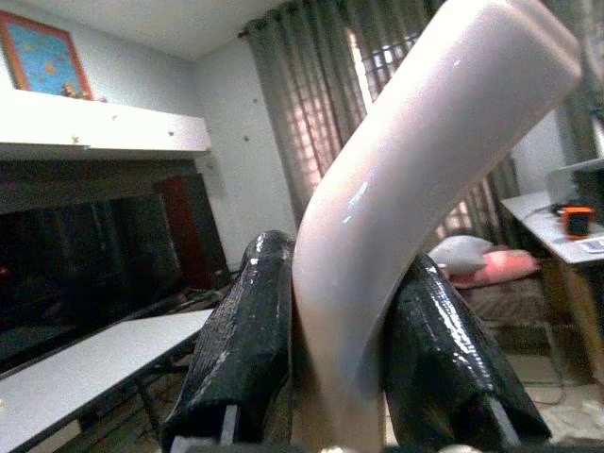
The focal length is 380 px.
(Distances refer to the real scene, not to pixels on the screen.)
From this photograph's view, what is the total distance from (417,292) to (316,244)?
20mm

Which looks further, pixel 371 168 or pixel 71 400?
pixel 71 400

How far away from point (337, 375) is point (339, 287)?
1.6 cm

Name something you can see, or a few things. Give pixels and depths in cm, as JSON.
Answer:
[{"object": "curved white handle", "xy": [406, 189], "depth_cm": 6.3}]

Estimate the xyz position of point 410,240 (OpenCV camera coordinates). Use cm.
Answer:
(1.8, 0.3, 6.5)

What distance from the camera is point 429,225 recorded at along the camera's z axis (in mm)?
66

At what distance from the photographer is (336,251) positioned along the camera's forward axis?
0.219 ft

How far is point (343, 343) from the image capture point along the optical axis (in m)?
0.067

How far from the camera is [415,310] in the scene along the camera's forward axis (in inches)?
2.53

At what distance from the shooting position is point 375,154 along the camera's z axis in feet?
0.215

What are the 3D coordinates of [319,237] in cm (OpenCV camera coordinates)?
(0.3, 0.3, 6.9)

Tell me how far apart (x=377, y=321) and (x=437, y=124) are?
0.114 ft

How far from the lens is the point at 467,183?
0.213ft

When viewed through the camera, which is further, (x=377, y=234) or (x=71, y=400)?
(x=71, y=400)

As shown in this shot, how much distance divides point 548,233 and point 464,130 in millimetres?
1152

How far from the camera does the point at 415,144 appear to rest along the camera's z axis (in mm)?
62

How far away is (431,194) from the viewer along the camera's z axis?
64 millimetres
